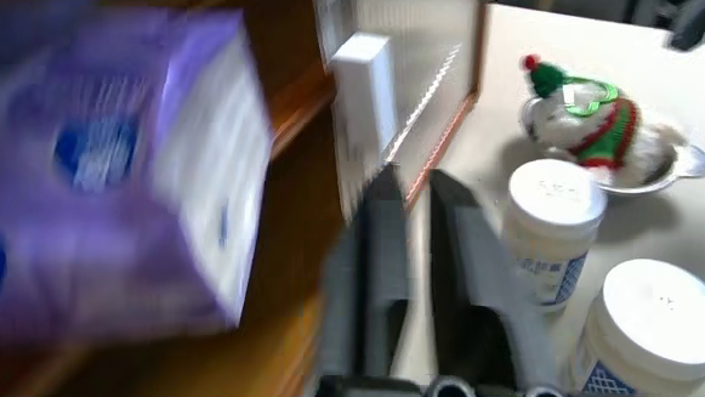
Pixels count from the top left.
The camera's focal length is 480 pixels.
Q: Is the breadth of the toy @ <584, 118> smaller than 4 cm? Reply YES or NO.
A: NO
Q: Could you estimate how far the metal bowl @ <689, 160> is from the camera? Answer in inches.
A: Approximately 17.2 in
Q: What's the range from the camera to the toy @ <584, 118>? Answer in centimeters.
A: Approximately 40.9 cm
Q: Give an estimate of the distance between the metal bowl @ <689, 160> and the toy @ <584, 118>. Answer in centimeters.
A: Approximately 12.0 cm
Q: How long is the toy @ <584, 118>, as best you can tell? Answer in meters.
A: Approximately 0.131 m
